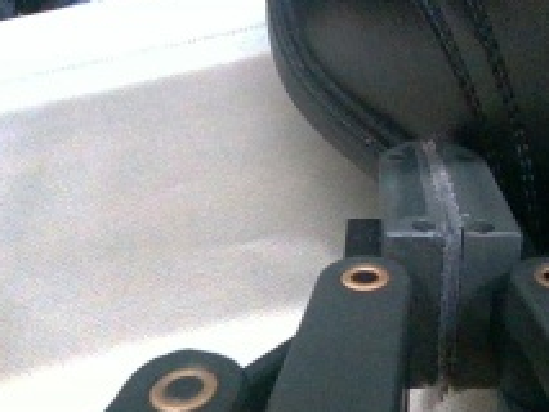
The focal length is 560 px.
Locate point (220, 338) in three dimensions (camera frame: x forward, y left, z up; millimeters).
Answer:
(158, 14, -36)

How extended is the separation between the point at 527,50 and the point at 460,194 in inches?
0.93

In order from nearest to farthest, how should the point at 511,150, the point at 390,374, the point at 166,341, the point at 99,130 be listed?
the point at 390,374
the point at 511,150
the point at 166,341
the point at 99,130

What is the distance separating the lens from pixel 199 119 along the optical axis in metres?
0.228

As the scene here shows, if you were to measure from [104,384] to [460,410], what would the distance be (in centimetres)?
9.2

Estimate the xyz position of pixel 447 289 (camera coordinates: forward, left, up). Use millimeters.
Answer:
(77, -25, -12)

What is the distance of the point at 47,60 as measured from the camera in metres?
0.284

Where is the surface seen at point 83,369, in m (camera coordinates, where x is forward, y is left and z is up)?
(0.162, 0.049, -0.043)

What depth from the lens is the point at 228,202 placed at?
193mm

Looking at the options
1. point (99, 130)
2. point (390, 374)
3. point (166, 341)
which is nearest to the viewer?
point (390, 374)

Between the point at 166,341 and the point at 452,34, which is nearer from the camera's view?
the point at 452,34

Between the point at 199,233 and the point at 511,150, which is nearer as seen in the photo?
the point at 511,150

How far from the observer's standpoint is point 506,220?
0.074 m

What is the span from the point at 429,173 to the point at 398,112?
2.5 centimetres

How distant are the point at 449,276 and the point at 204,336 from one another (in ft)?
0.319

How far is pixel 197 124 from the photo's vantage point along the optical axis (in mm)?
226

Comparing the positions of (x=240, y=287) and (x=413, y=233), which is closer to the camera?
(x=413, y=233)

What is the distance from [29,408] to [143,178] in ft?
0.270

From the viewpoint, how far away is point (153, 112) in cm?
23.8

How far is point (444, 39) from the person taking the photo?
8.9 centimetres

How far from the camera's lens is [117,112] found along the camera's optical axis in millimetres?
243

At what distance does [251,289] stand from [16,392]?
65 millimetres

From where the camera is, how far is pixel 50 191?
21.6cm
